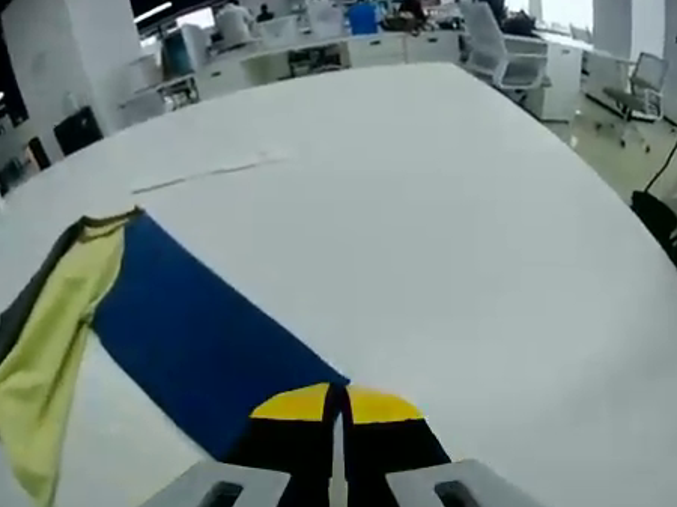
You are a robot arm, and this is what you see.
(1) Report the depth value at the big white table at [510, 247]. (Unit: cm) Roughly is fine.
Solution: about 26 cm
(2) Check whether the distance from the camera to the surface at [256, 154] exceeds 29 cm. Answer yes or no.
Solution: yes
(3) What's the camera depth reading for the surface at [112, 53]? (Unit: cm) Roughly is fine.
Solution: about 198 cm
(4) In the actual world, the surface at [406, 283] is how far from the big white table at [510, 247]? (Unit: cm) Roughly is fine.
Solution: about 10 cm
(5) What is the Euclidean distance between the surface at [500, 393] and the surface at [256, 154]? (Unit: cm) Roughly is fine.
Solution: about 47 cm
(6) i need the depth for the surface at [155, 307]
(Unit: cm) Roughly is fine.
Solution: about 27 cm
